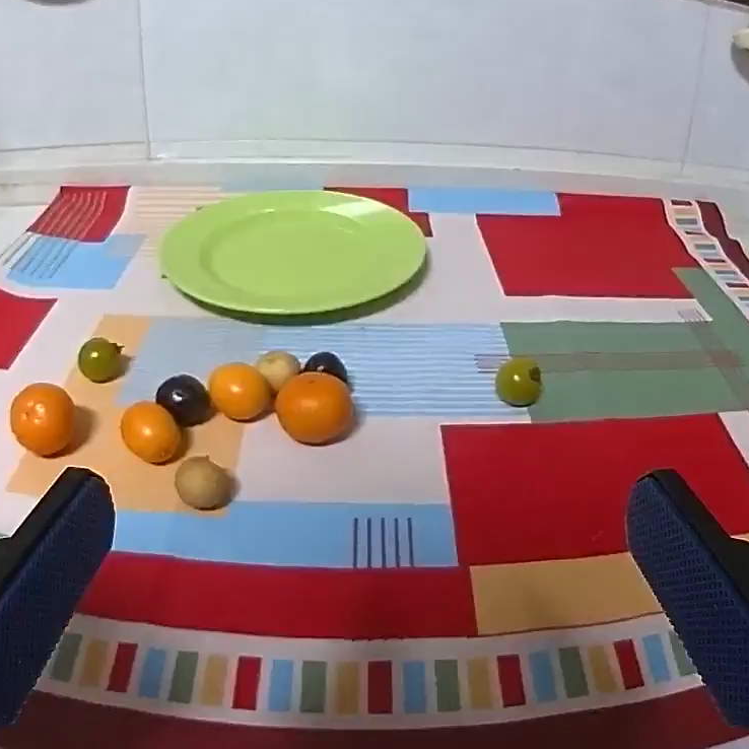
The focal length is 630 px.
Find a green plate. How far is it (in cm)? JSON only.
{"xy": [261, 254], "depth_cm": 52.6}
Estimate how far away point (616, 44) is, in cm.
57.3
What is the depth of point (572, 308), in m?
0.47
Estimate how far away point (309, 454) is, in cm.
33.3
